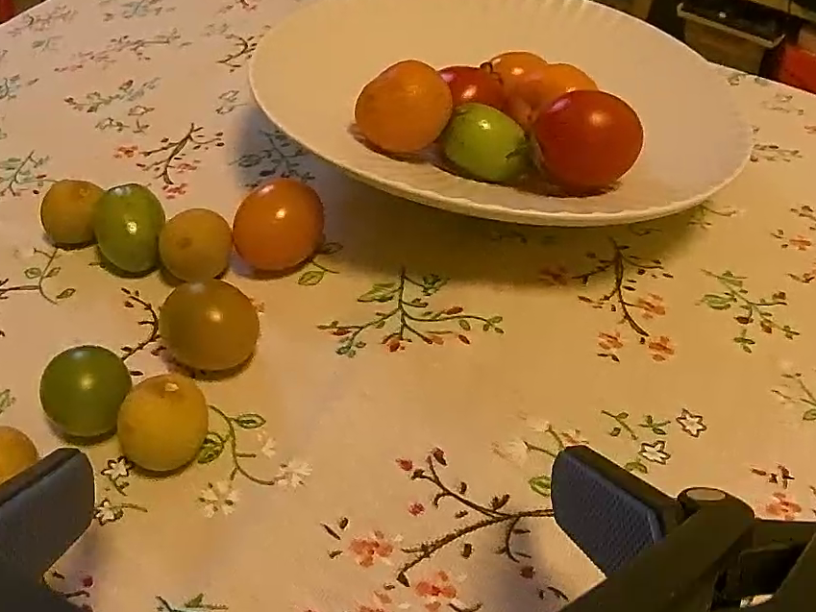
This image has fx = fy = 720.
Q: If you slide a sheet of paper down over the printed photo from its top edge, which of the green fruit at [85, 386] or the green tomato at [484, 143] gets hidden first?
A: the green tomato
Q: Counting pixel columns from the left edge, does the green fruit at [85, 386] come before the middle column?
A: yes
Q: Answer false or true: the yellow-green round fruit at [164, 416] is to the right of the green tomato at [484, 143].
A: false
Q: Suppose the green fruit at [85, 386] is pushed on its right side, camera view. Does it slide toward the green tomato at [484, 143]?
A: no
Q: If the camera swivels sideways, in which direction, right or left, is the yellow-green round fruit at [164, 416] lost before it is ever centred?
A: right
